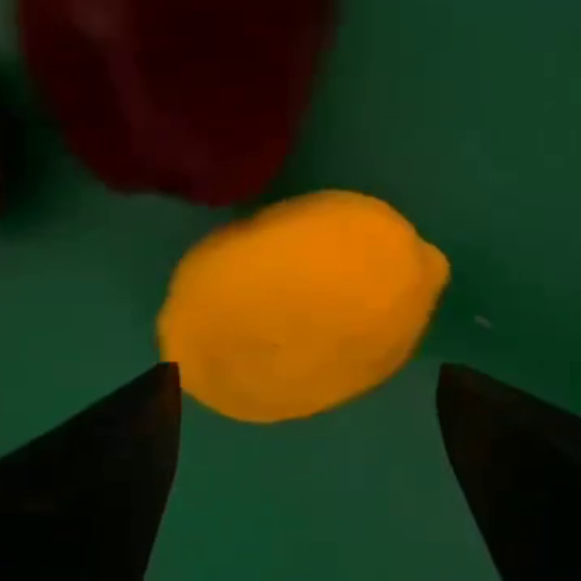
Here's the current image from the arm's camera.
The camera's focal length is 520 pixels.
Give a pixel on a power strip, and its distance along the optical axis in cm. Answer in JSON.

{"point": null, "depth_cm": null}

